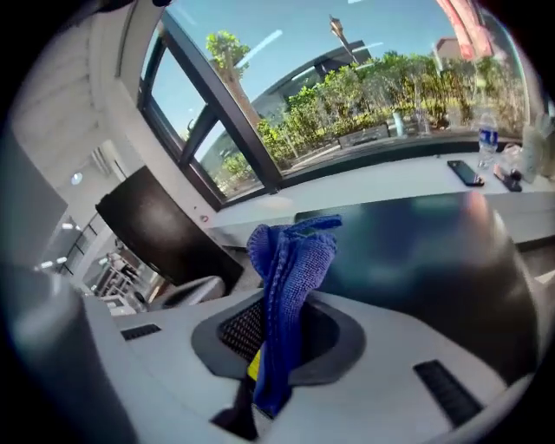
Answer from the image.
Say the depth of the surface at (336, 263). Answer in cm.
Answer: Its depth is about 19.3 centimeters.
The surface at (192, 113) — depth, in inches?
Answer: Somewhere near 27.4 inches.
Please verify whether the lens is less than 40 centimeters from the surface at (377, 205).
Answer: yes
